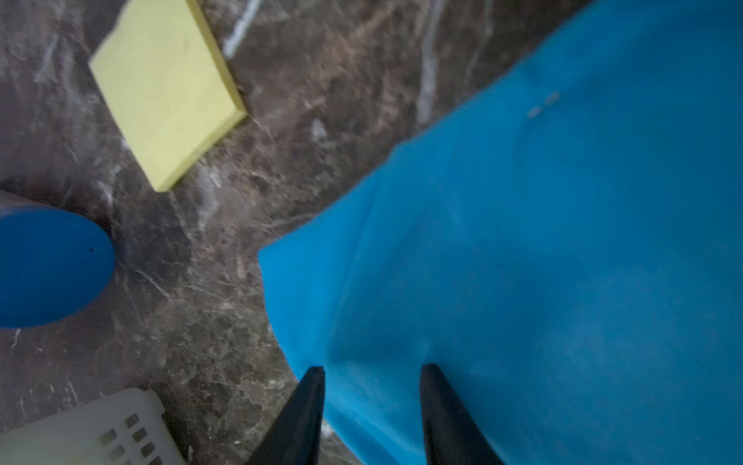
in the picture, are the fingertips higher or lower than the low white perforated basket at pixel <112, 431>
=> higher
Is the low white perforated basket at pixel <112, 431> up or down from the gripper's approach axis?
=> down
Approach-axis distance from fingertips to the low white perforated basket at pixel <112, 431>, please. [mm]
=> 33
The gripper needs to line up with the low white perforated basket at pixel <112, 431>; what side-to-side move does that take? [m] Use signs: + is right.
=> -0.167
